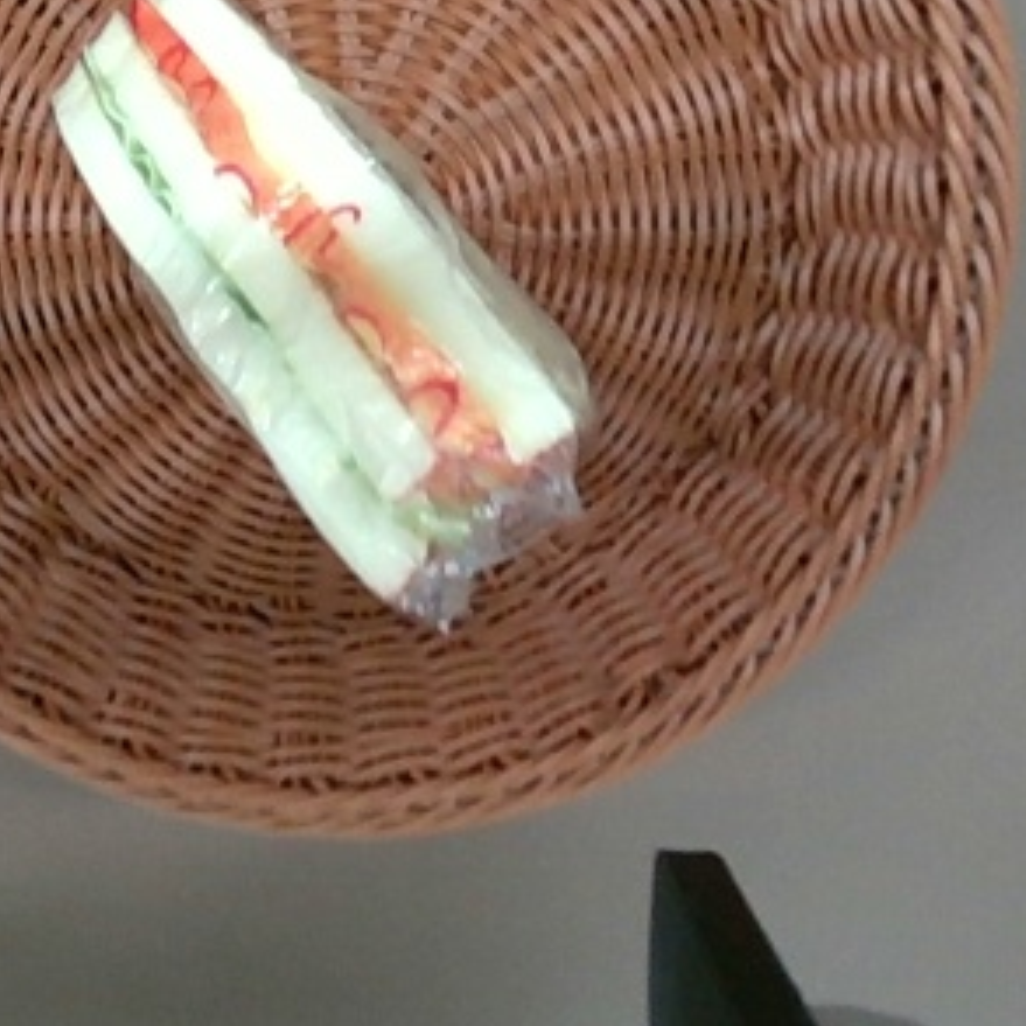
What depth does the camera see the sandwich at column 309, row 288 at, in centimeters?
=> 25.2 centimeters, roughly.
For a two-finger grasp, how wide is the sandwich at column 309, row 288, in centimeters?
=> It measures about 5.6 centimeters.
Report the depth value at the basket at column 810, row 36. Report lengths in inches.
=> About 12.3 inches from the camera.
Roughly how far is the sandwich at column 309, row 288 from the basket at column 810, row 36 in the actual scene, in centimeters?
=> Roughly 14.3 centimeters.
